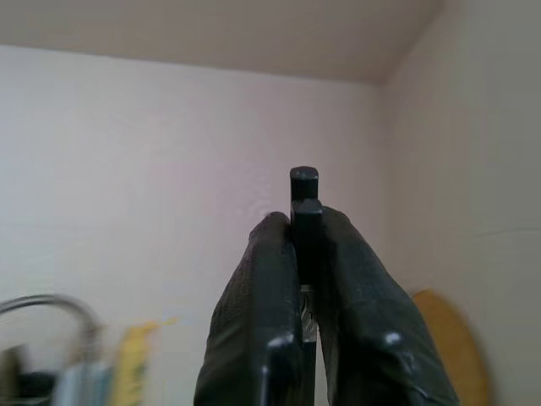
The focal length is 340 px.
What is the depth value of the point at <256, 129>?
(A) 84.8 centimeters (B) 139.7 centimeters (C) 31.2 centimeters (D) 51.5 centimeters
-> (A) 84.8 centimeters
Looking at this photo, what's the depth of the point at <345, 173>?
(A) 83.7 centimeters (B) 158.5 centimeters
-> (A) 83.7 centimeters
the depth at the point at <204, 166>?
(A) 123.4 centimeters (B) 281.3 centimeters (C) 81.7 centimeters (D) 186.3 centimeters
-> (C) 81.7 centimeters
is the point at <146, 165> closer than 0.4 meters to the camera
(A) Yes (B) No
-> (B) No
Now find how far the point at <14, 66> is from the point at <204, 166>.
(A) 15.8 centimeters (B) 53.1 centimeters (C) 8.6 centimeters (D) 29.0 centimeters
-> (B) 53.1 centimeters
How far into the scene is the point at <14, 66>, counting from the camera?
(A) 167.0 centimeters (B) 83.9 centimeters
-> (B) 83.9 centimeters
